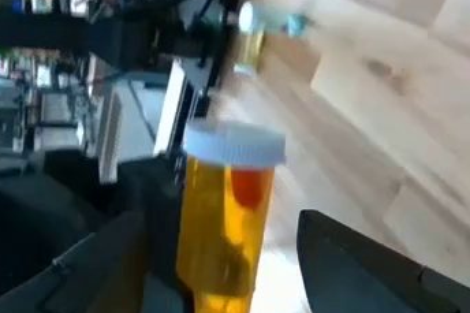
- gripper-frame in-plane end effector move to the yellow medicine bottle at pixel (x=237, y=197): Right 0.002 m; up 0.007 m
